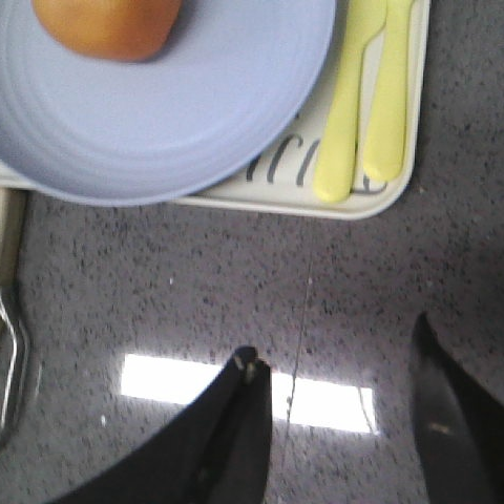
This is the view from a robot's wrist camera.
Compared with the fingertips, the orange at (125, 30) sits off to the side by ten centimetres left.
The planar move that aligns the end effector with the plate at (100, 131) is fourteen centimetres left and two centimetres up.
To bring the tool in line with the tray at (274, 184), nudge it left.
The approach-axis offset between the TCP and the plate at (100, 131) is twenty-one centimetres.
